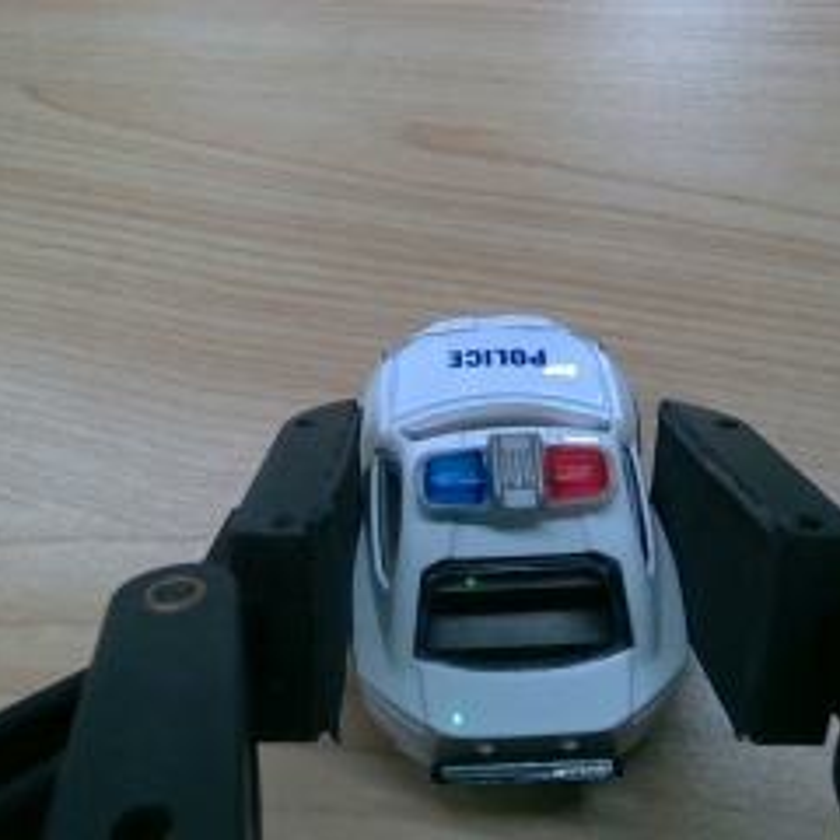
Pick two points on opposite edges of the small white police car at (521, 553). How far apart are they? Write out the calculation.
Physical size ≈ 5.4 cm
Endpoints: (521, 316), (521, 778)
Size in the image = 778 - 316 = 462 px
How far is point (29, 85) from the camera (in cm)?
17.4
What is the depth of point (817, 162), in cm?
15.1
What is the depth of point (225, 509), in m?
0.12
